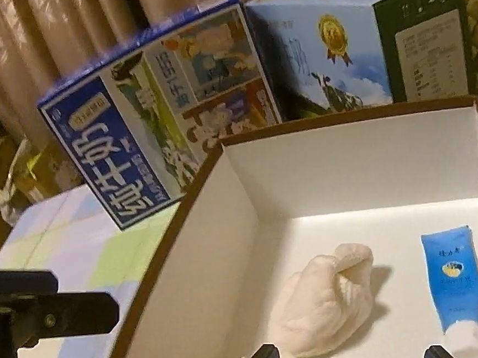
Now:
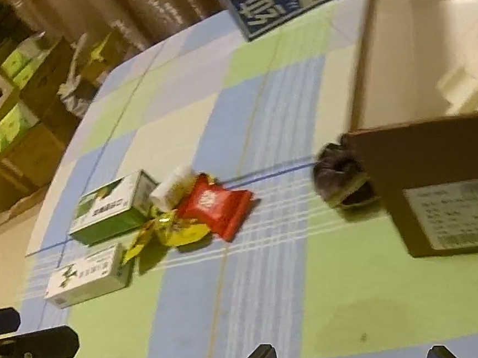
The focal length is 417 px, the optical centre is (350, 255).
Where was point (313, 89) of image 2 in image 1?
hidden
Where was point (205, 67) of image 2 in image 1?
[84, 250]
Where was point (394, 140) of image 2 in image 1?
out of view
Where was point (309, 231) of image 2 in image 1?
out of view
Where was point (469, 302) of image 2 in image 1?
out of view
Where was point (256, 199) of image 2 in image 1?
out of view
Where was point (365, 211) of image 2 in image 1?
out of view
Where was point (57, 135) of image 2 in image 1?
out of view
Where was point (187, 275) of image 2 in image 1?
out of view
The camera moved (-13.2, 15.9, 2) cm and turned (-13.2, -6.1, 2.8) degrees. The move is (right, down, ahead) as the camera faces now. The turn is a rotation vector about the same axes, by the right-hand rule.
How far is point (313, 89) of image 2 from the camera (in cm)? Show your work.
In image 1: hidden, so can't triangulate
Depth ≈ 41.1 cm
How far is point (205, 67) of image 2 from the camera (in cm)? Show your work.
In image 1: (84, 250)
Lens distortion: too large to triangulate
Depth ≈ 53.7 cm
